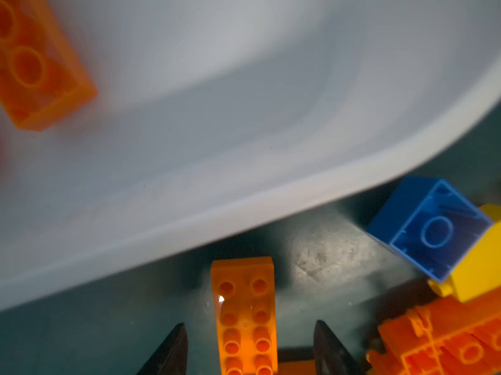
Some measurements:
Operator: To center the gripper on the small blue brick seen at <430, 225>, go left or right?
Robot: Right
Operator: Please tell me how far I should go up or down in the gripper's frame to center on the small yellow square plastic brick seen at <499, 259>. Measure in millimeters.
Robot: 21 mm up
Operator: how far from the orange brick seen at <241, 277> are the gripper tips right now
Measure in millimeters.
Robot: 21 mm
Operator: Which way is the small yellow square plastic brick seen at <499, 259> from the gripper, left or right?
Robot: Right
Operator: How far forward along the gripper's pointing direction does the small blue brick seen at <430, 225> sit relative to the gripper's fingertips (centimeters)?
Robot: 1.9 cm
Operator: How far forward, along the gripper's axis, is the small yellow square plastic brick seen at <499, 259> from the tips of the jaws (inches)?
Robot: 0.7 in
